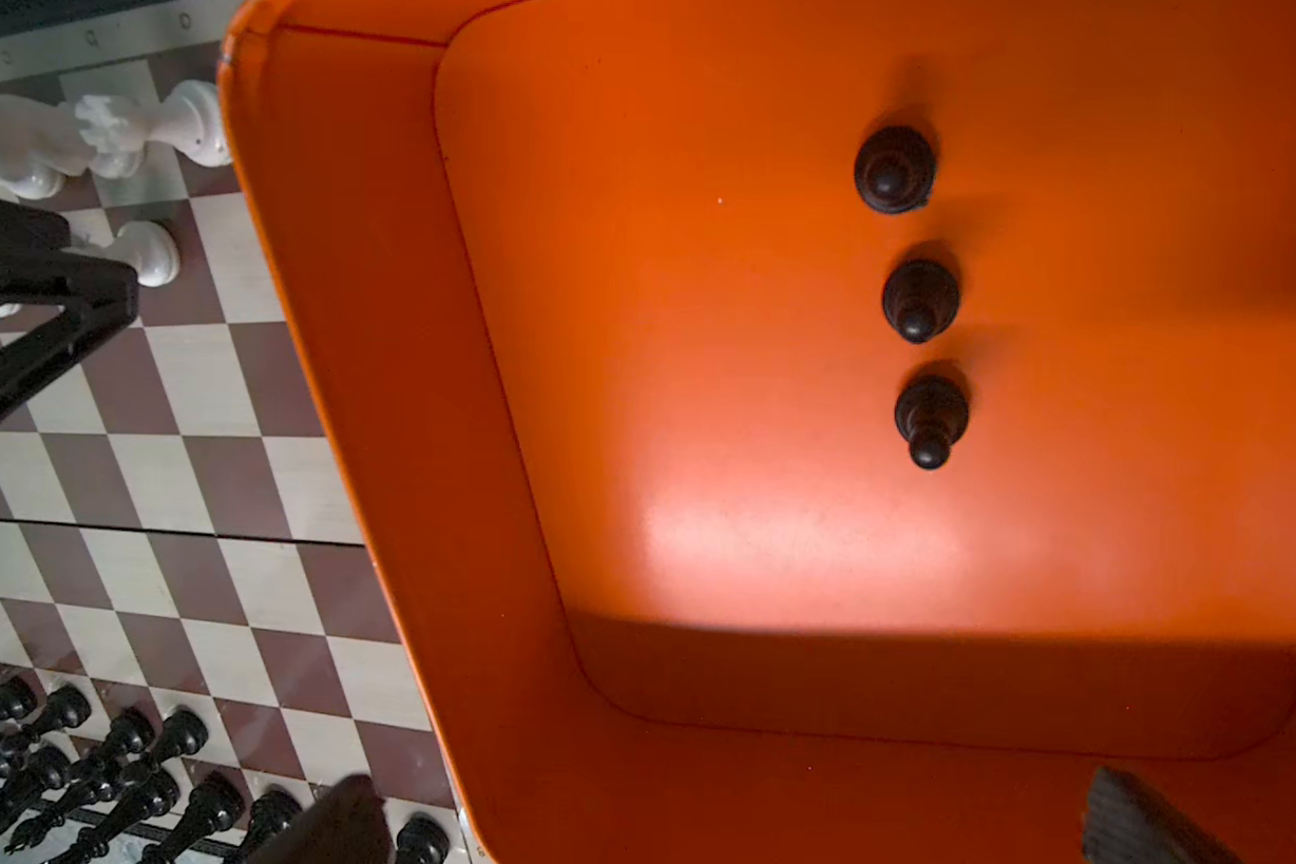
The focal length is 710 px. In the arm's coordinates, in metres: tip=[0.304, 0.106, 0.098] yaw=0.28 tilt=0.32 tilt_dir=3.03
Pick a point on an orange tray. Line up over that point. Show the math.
Orange tray: pixel (1249, 32)
Where the gripper would land: (829, 502)
Gap right in the picture: about 0.067 m
Gap up in the picture: about 0.095 m
Picture right, in the arm's axes = (cos(yaw), sin(yaw)) = (cos(0.28), sin(0.28)) = (0.961, 0.276)
Picture up, in the arm's axes = (-sin(yaw), cos(yaw)) = (-0.276, 0.961)
Move = gap right * picture right + gap up * picture up = 0.067 * (0.961, 0.276) + 0.095 * (-0.276, 0.961) = (0.038, 0.110) m
Target = tip + move = (0.304, 0.106) + (0.038, 0.110) = (0.342, 0.216) m
Length of the move = sqrt(0.038^2 + 0.110^2) = 0.116 m
Lined up to begin with (within 0.02 m)? 0.116 >= 0.02, so no
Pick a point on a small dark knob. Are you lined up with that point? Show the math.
Small dark knob: pixel (897, 159)
Where the gripper would land: (829, 502)
Gap right in the picture: about 0.010 m
Gap up in the picture: about 0.075 m
Picture right, in the arm's axes = (cos(yaw), sin(yaw)) = (cos(0.28), sin(0.28)) = (0.961, 0.276)
Picture up, in the arm's axes = (-sin(yaw), cos(yaw)) = (-0.276, 0.961)
Move = gap right * picture right + gap up * picture up = 0.010 * (0.961, 0.276) + 0.075 * (-0.276, 0.961) = (-0.011, 0.075) m
Target = tip + move = (0.304, 0.106) + (-0.011, 0.075) = (0.293, 0.181) m
Length of the move = sqrt((-0.011)^2 + 0.075^2) = 0.076 m
Lined up (within 0.02 m)? 0.076 >= 0.02, so no
